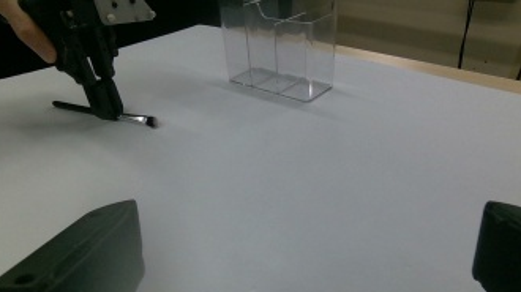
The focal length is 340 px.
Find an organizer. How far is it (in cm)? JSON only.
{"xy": [280, 32], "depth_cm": 35.7}
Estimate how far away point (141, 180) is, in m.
0.286
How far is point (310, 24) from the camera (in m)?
0.336
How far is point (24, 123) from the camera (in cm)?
38.1
